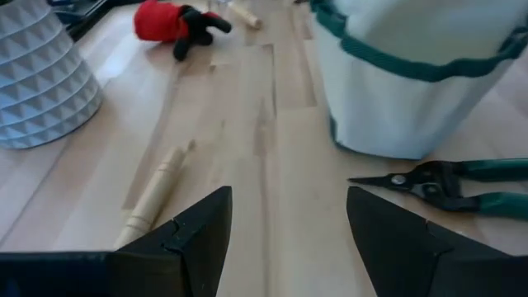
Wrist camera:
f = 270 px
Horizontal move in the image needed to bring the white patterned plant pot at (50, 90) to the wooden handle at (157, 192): right.
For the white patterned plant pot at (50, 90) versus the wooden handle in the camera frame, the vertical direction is up.
